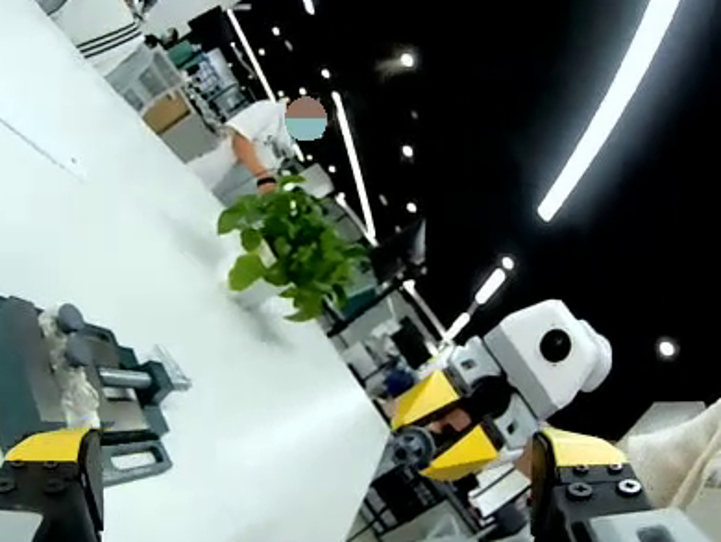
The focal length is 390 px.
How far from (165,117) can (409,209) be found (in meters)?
3.573

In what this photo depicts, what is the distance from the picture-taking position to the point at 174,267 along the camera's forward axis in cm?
58.5

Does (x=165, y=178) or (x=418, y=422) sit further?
(x=165, y=178)

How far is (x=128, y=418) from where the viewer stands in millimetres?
223

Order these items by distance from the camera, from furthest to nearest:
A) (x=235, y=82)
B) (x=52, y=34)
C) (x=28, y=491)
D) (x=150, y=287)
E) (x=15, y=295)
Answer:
(x=235, y=82)
(x=52, y=34)
(x=150, y=287)
(x=15, y=295)
(x=28, y=491)

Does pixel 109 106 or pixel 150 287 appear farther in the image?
pixel 109 106

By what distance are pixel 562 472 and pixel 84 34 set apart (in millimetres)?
1184

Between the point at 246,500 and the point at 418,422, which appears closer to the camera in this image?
the point at 418,422

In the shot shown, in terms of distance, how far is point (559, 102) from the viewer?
2.443m

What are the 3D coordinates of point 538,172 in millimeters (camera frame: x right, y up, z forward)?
(1575, 840, 3095)

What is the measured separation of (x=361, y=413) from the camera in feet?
4.404

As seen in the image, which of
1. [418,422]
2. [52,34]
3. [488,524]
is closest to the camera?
[418,422]

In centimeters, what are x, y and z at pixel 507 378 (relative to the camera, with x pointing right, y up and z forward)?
(10.6, -7.5, 25.8)

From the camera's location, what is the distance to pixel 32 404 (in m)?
0.131

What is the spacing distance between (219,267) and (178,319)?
400 mm

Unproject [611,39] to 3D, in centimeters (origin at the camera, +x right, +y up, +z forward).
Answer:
(159.1, 138.2, 171.6)

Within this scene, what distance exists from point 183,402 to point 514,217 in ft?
12.792

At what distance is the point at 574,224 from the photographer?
10.089 feet

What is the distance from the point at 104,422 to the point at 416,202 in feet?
17.652

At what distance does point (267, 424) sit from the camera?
1.727ft

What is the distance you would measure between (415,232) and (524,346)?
2.125 metres

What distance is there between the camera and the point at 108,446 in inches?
8.07

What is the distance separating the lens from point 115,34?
77.9 centimetres
